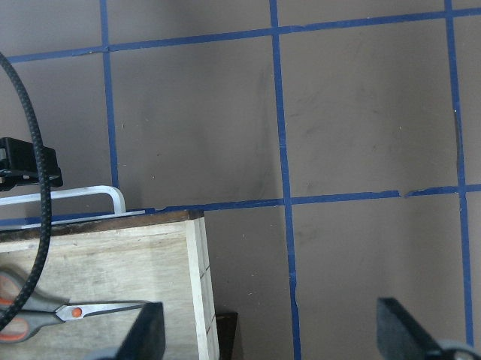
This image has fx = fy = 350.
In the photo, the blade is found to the left of the gripper.
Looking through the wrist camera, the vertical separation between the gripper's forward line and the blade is 11 cm down.
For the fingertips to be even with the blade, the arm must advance 21 cm.
